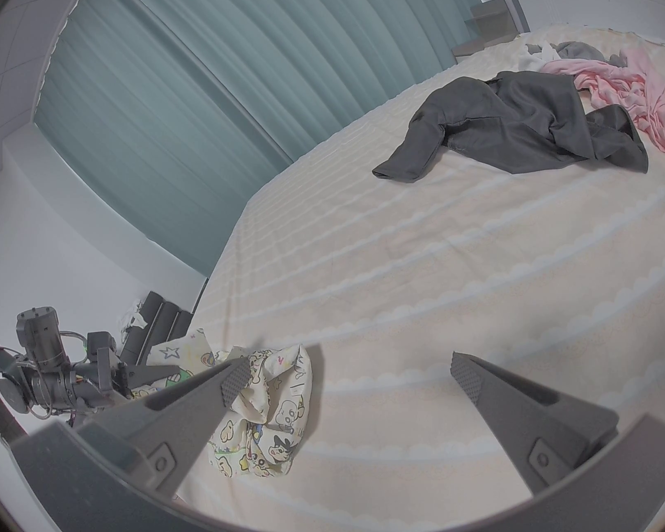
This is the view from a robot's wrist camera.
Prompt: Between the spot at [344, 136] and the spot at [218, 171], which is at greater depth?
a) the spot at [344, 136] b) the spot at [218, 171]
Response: b)

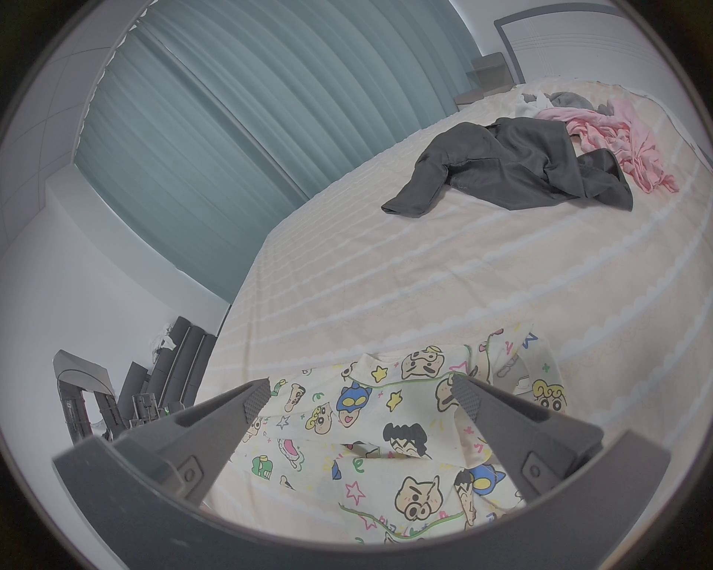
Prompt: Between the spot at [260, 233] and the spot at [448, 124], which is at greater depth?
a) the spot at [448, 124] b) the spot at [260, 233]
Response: b)

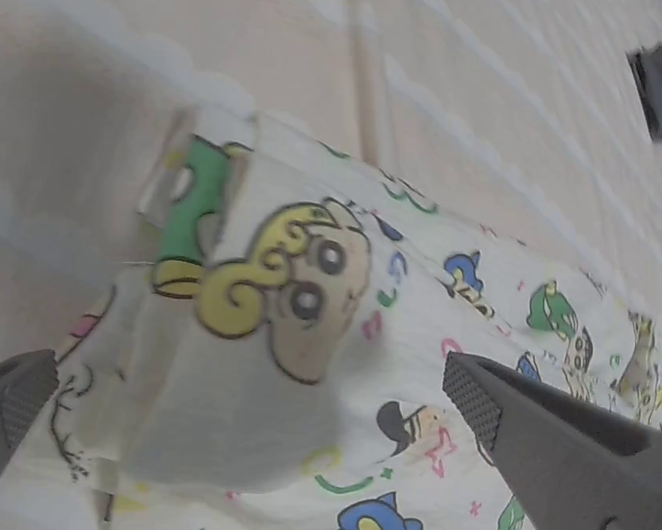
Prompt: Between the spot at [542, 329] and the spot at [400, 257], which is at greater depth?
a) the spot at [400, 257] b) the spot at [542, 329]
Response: b)

